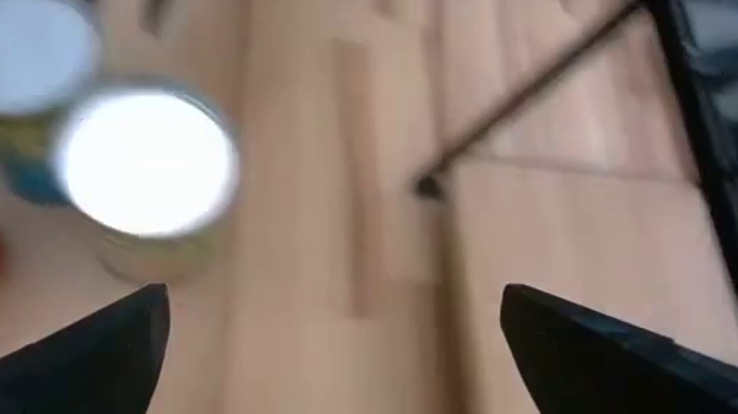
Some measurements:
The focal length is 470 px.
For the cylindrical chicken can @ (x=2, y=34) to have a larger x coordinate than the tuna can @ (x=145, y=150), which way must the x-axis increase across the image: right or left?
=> left
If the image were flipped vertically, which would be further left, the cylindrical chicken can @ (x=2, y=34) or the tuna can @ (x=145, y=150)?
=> the cylindrical chicken can
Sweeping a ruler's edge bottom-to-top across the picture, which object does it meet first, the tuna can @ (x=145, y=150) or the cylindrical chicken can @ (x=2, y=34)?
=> the tuna can
